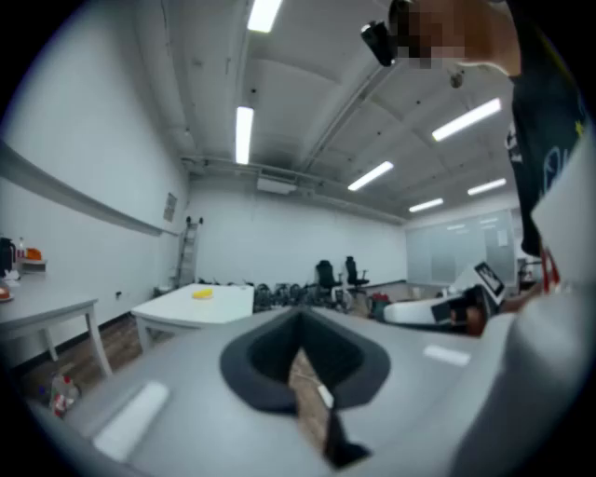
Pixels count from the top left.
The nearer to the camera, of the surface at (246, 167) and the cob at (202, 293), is the cob at (202, 293).
